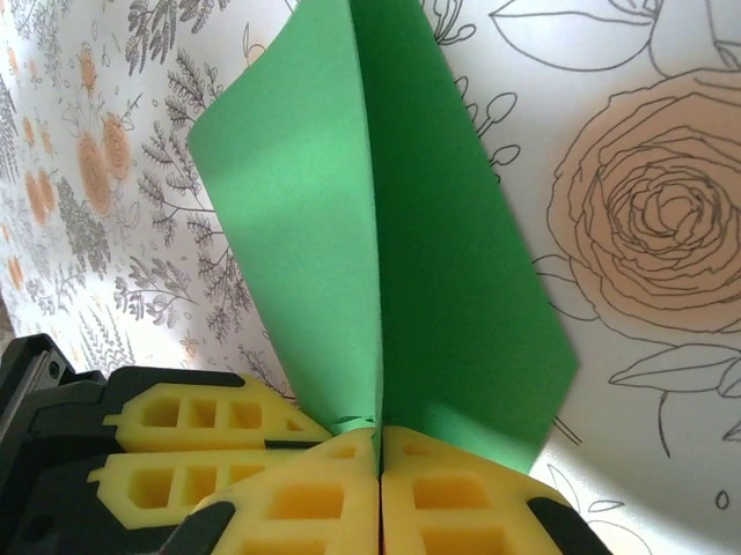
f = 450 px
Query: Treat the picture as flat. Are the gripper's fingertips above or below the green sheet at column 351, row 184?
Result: below
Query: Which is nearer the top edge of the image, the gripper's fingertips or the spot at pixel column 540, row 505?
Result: the gripper's fingertips
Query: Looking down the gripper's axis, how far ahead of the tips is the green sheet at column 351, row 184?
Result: about 35 mm
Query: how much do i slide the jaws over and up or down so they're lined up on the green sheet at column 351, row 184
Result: left: 6 mm, up: 47 mm
